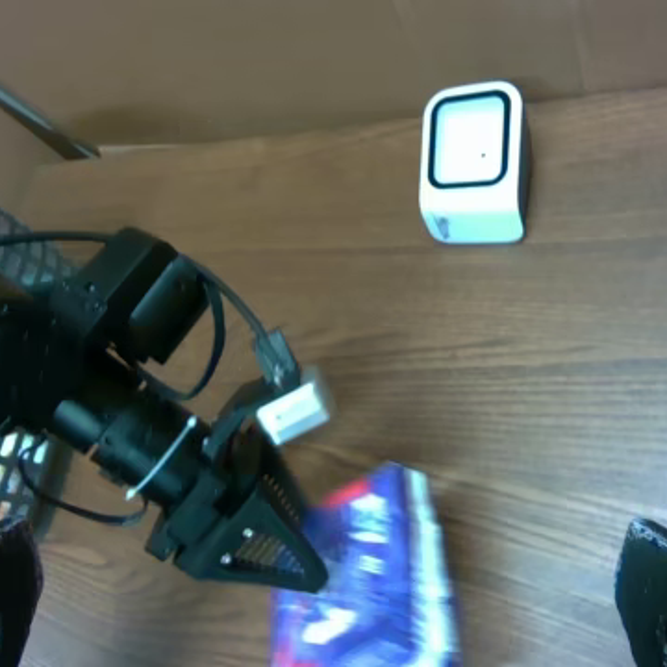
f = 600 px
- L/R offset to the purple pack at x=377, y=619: Right 1.3 in
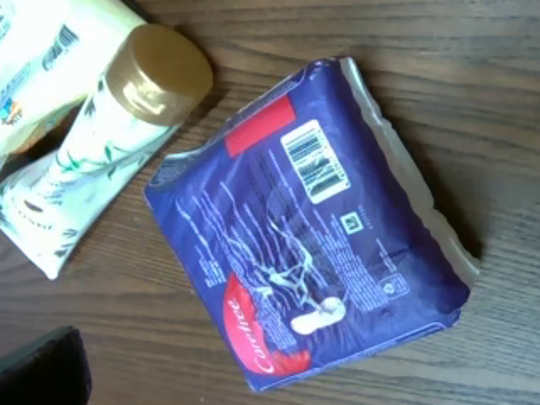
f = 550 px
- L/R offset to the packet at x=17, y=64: Left 7.5 in
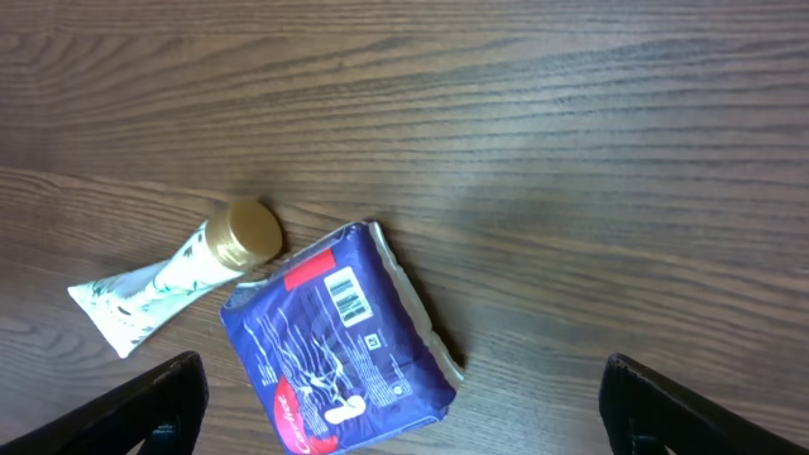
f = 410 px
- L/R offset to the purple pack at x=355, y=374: Left 1.1 in
